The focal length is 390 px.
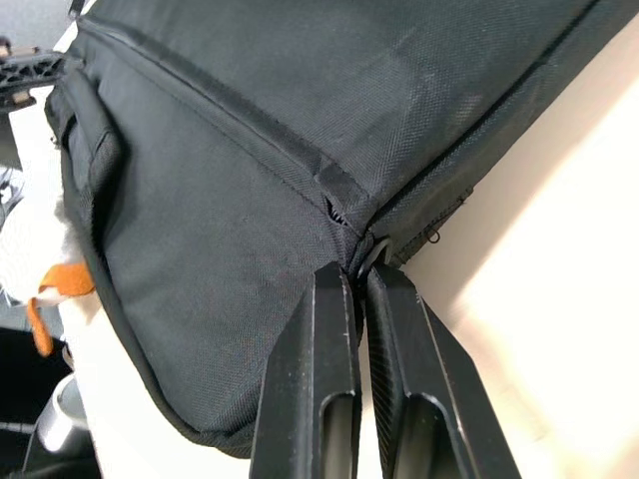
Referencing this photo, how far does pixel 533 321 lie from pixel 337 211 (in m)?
0.079

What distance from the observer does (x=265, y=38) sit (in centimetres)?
16.7

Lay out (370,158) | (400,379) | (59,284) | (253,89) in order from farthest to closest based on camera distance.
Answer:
(59,284) > (253,89) > (370,158) > (400,379)

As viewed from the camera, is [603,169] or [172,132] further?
[172,132]

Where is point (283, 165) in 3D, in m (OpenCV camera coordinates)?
(-0.012, -0.024, 0.130)

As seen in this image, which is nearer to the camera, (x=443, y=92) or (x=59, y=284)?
(x=443, y=92)

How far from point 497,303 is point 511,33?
0.279 ft

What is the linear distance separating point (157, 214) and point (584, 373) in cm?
17.9

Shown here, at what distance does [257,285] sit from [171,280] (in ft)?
0.175

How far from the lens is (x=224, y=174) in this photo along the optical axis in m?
0.157

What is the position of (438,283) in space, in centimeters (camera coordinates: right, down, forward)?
(4.5, 1.7, 14.5)

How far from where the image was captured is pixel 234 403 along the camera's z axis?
11.9cm

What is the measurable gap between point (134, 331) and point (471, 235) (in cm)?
14.8

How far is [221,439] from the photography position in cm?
11.9

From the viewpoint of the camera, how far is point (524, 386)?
0.123 metres

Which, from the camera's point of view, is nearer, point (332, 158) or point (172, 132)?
point (332, 158)

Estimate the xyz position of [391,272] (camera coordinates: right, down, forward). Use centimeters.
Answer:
(1.6, 0.8, 8.5)

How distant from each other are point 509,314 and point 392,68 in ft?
0.295

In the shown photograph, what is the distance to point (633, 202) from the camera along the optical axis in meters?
0.126

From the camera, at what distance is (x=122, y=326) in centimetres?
17.7

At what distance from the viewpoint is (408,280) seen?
0.082 metres

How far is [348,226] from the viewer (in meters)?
0.099

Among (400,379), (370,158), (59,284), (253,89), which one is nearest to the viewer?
(400,379)
